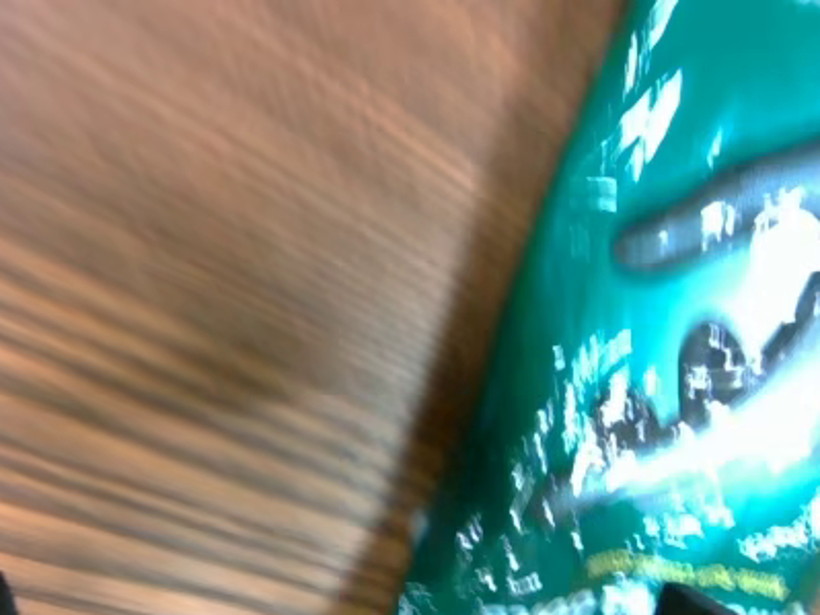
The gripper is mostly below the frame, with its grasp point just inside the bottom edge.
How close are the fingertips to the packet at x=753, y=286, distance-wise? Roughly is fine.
0.10 m

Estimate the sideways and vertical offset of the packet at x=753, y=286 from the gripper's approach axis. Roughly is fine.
right 0.08 m and up 0.03 m

